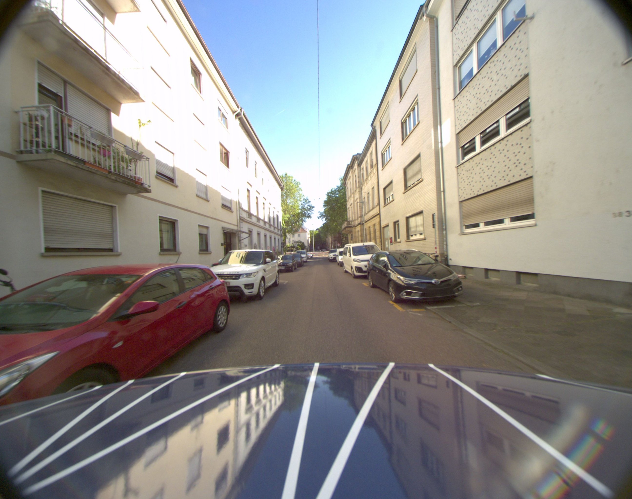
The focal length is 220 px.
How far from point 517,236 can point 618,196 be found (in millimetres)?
2321

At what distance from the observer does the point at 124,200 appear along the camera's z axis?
7090 millimetres

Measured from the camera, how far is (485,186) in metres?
7.68

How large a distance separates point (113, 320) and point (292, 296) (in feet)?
20.4

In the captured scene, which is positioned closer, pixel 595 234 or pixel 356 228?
pixel 595 234

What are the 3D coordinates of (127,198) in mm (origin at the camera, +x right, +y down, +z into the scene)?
(-6139, -1715, 7177)

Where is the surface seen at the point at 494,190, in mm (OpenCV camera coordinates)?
(5820, -2013, 7269)

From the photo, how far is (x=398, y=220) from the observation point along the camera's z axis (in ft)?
50.5

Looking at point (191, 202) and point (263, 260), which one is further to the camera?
point (191, 202)

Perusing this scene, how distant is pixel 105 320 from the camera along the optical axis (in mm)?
2326

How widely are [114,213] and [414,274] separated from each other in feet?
29.6

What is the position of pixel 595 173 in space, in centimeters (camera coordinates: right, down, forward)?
(581, -165, 464)

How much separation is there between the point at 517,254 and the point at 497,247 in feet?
2.57

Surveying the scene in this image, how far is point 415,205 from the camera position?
12646mm

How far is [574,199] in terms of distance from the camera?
503cm

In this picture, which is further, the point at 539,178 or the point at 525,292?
the point at 525,292

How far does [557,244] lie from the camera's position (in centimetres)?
544

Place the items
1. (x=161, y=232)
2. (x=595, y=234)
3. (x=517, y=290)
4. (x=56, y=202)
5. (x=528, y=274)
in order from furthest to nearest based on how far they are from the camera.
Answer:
1. (x=161, y=232)
2. (x=517, y=290)
3. (x=528, y=274)
4. (x=56, y=202)
5. (x=595, y=234)

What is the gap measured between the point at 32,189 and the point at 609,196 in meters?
12.0

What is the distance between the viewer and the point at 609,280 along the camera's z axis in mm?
4510

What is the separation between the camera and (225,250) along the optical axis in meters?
16.2

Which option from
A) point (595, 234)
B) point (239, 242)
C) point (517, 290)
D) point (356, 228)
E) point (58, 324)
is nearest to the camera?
point (58, 324)

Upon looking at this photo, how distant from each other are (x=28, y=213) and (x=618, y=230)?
12.0m
